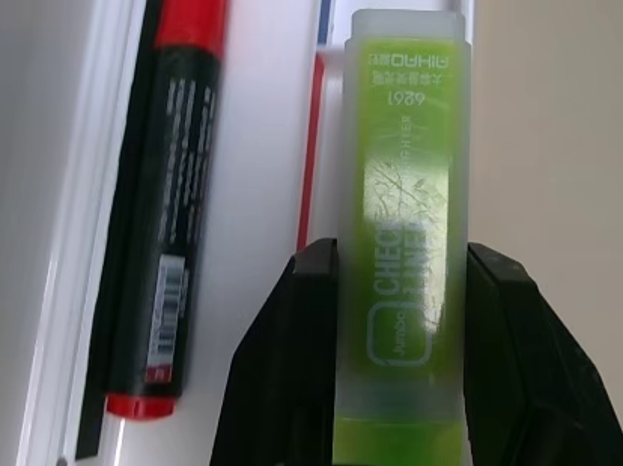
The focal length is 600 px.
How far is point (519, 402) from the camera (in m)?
0.078
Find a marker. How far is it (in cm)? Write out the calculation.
Pixel: (151, 341)
Edge pixels: (139, 178), (204, 187)
Size in the image = √((204 − 139)² + (187 − 178)²) = 66 px
True size ≈ 1.6 cm
Depth = focal length × true size ÷ size in the image = 600 × 1.6 ÷ 66 = 14.5 cm
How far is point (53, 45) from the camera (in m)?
0.127
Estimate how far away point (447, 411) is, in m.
0.106
